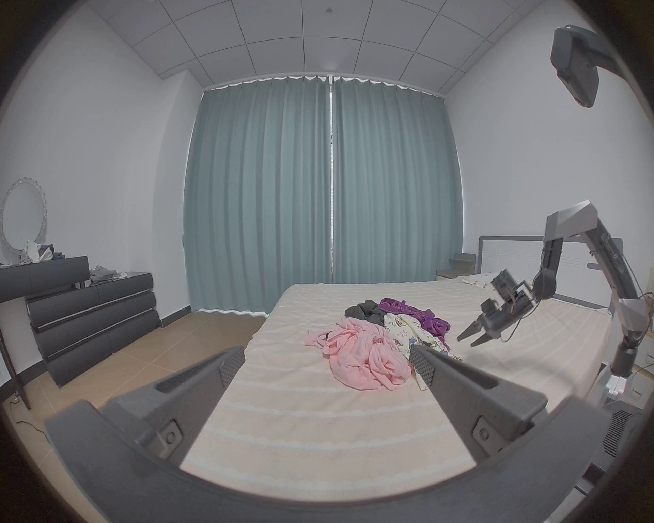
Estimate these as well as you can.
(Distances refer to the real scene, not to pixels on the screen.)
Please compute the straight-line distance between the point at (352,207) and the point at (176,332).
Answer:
82.7in
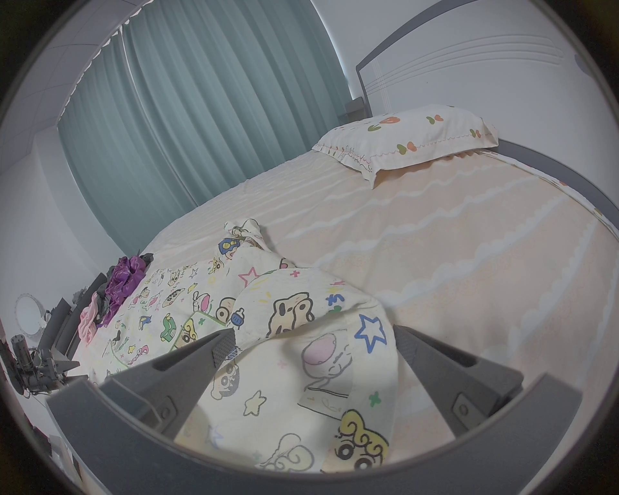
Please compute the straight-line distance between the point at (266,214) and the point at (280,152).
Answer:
44.6in
